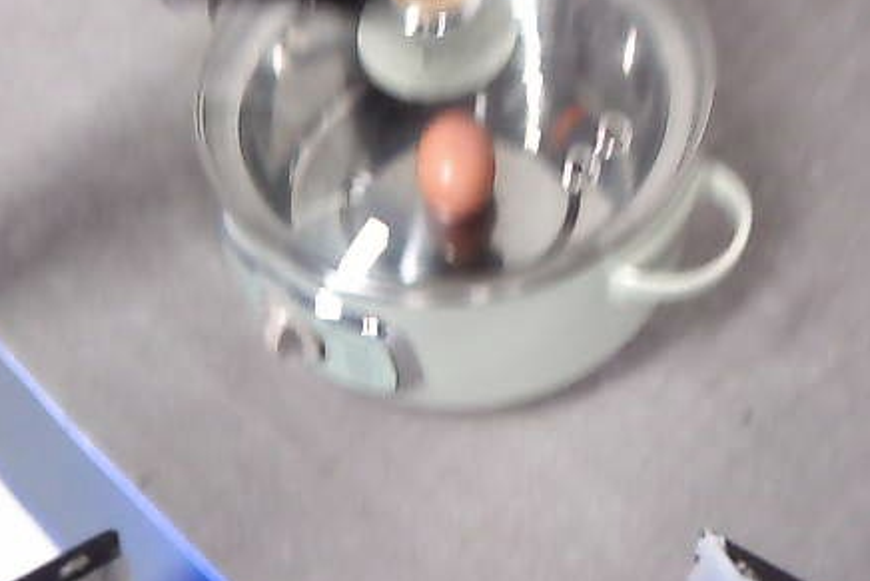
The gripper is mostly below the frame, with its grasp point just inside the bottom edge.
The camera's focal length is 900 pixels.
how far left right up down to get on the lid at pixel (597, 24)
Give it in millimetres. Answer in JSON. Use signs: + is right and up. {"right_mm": 92, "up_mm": 75}
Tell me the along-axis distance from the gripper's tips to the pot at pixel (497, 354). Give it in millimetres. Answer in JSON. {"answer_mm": 274}
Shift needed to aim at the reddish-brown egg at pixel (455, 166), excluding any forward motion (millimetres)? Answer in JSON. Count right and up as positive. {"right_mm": 23, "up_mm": 8}
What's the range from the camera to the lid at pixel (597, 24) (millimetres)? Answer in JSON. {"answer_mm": 446}
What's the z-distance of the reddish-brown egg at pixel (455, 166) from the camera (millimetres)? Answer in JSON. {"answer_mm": 458}
